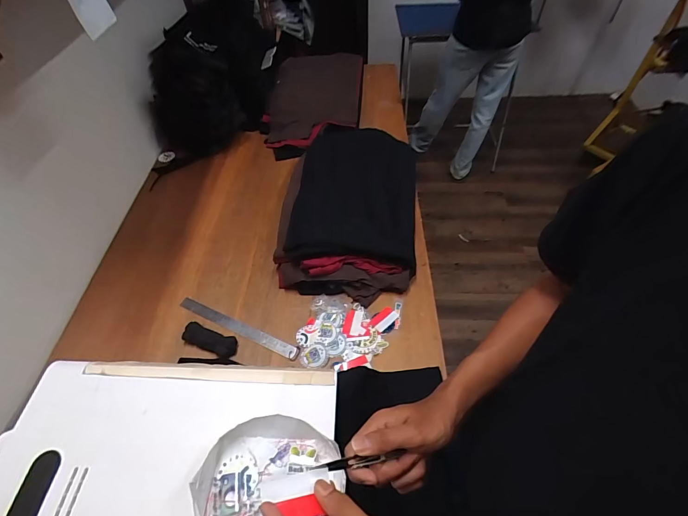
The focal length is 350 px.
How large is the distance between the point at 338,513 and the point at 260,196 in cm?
94.2

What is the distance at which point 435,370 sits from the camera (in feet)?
2.486

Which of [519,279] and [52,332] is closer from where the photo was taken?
[52,332]

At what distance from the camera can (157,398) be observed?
1.880ft

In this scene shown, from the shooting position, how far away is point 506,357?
1.400 feet

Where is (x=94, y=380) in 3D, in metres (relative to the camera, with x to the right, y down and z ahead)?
(-0.416, 0.203, 0.587)

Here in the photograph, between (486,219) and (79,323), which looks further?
(486,219)

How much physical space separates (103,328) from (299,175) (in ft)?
2.157

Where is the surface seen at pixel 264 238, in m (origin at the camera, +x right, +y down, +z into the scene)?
(-0.227, -0.056, 1.005)

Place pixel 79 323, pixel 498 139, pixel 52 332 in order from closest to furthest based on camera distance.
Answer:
pixel 79 323
pixel 52 332
pixel 498 139

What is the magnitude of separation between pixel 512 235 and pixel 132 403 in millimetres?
2028

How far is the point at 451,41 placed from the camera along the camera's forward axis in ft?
6.429

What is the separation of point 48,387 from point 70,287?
0.565 m

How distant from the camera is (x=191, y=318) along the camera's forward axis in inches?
33.39

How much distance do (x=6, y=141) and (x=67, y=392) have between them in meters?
0.619

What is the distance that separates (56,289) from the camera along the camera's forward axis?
1.004 m

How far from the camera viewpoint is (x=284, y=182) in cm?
114.1

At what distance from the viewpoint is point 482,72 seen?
1948mm

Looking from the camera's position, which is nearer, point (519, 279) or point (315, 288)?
point (315, 288)

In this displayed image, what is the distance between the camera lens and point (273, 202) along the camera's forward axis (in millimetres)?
1108

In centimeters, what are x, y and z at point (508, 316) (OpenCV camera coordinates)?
(21.4, 7.6, 45.7)

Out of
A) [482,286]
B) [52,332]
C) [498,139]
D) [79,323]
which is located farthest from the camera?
[498,139]

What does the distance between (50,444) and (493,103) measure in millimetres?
2306
